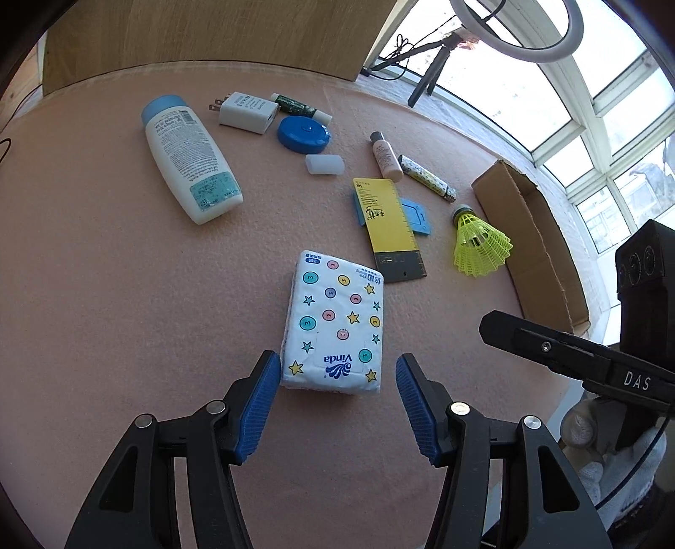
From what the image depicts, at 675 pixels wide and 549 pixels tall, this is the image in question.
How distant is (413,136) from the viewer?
1.041 feet

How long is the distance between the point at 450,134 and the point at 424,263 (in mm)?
349

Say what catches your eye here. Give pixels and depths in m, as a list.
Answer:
- yellow ruler card (390, 228): 0.208 m
- blue tag (416, 216): 0.233 m
- tissue pack (336, 325): 0.132 m
- yellow shuttlecock (479, 243): 0.214 m
- white lotion bottle (190, 156): 0.136 m

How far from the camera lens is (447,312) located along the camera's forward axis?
21.1 cm

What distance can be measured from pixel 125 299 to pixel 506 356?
33.2 centimetres

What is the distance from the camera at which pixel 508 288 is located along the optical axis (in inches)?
10.74

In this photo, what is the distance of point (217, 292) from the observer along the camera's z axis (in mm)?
141

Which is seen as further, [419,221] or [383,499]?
[419,221]

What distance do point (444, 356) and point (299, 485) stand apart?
0.144 m

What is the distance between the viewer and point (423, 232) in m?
0.229

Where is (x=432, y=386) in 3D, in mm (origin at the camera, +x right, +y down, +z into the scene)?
(35, 37, 89)

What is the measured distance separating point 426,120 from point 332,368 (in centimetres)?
44.3

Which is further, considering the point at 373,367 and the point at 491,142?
the point at 491,142

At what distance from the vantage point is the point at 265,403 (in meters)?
0.092

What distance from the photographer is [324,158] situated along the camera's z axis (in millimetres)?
203

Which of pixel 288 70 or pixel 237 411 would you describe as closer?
pixel 237 411

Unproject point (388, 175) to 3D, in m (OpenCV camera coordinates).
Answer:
(0.047, -0.108, 0.231)

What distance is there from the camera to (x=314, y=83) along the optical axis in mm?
279
